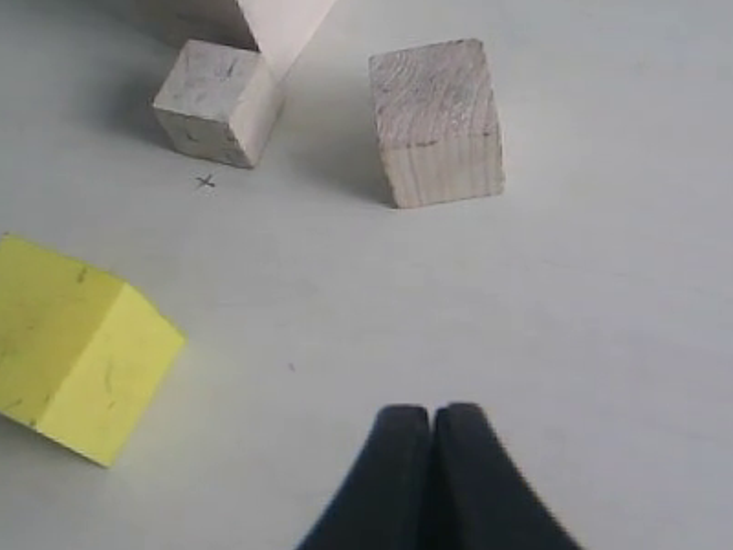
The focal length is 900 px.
[request] To get to the tiny wood cube at [217, 105], must the yellow cube at [46, 338] move right or left in the picture?
[reply] right
[request] do the fingertips overshoot the tiny wood cube at [217, 105] when the gripper goes 17 cm forward? (Y/N)
[reply] N
[request] Answer up or down. In the frame, which way is the tiny wood cube at [217, 105] from the yellow cube at [46, 338]?
[reply] up
